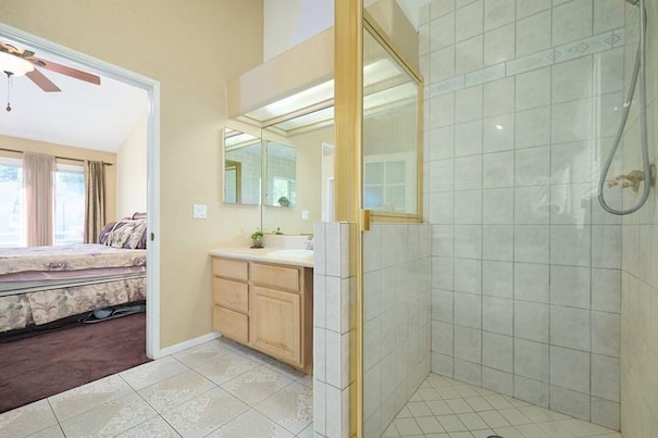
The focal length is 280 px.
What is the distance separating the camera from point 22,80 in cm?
359

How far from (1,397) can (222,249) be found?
1473 mm

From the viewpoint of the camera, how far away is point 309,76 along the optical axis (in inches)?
83.5

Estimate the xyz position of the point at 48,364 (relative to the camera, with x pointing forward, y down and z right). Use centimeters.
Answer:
(194, 101, -195)

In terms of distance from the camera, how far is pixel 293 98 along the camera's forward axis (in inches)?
96.2

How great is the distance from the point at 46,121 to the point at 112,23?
3.85m

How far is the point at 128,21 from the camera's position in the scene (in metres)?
1.98

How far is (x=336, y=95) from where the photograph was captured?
48.1 inches

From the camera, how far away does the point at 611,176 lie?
1.33 metres

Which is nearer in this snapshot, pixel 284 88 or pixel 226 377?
pixel 226 377

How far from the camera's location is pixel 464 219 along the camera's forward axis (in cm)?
175

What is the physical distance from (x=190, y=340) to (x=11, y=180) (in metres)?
4.90

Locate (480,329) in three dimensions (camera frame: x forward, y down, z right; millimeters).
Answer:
(1703, 667, 906)

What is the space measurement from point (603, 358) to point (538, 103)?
131cm

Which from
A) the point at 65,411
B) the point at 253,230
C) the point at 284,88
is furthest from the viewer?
the point at 253,230

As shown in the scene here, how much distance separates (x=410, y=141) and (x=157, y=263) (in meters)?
1.97

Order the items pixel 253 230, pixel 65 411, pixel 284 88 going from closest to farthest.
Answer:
pixel 65 411 → pixel 284 88 → pixel 253 230

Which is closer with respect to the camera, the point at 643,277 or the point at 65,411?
the point at 643,277

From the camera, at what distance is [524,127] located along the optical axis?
1570 mm

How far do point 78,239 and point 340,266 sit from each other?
6.02 metres

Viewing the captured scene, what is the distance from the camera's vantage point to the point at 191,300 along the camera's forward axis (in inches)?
89.1

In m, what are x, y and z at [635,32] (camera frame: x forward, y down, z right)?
(1.20, -0.78, 1.28)

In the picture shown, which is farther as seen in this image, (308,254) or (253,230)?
(253,230)
